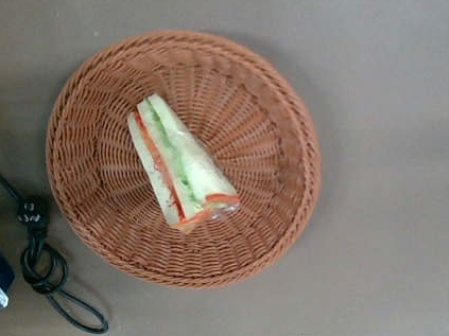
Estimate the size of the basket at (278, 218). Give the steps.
Actual size ≈ 29.3 cm
Opposite edges: (47, 159), (320, 159)
Size in pixels = 320 - 47 = 273 px
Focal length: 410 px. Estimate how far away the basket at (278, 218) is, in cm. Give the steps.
Depth = focal length · actual size / size in pixels = 410 · 29.3 / 273 = 44.0 cm
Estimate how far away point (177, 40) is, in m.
0.39
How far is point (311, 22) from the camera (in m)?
0.42
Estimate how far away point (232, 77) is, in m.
0.44
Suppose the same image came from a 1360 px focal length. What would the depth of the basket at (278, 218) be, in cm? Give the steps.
Depth = focal length · actual size / size in pixels = 1360 · 29.3 / 273 = 146.0 cm
